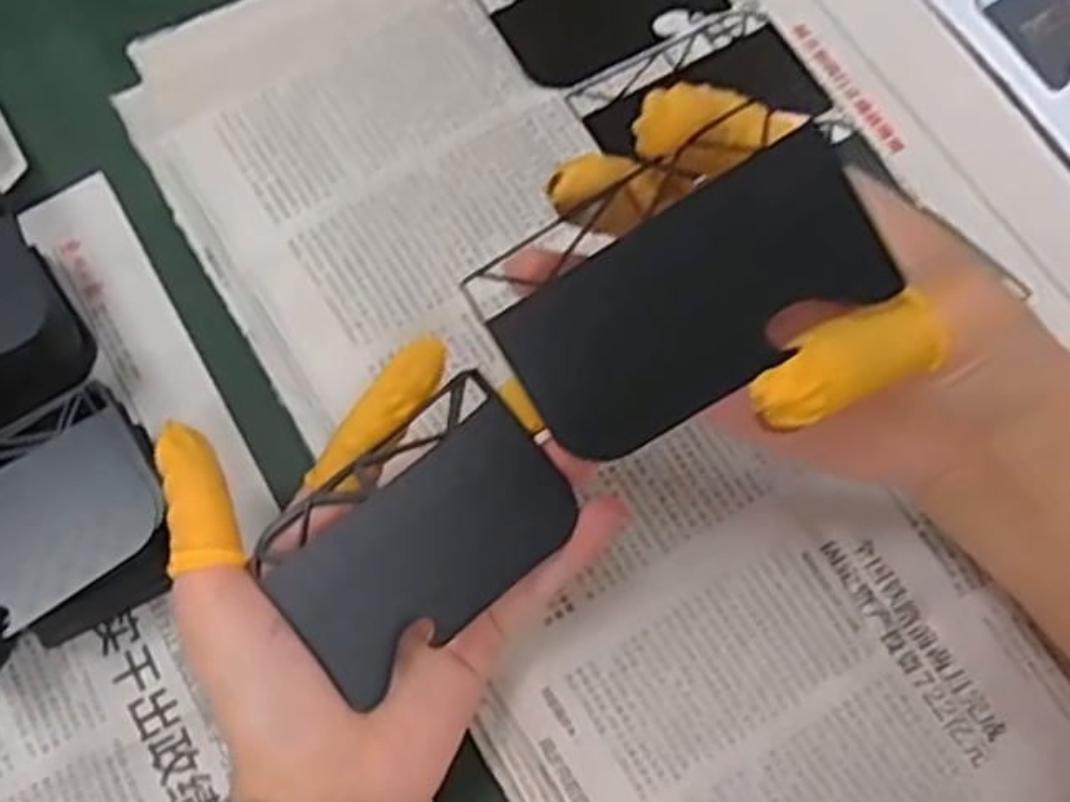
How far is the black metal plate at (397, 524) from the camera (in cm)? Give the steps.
Edge pixels: (298, 638), (536, 438)
Actual size ≈ 8.6 cm
Apparent size = sqrt((536 - 298)^2 + (638 - 438)^2) = 311 px
Focal length ≈ 990 px
Distance from the camera = focal length * actual size / apparent size = 990 * 8.6 / 311 = 27.4 cm
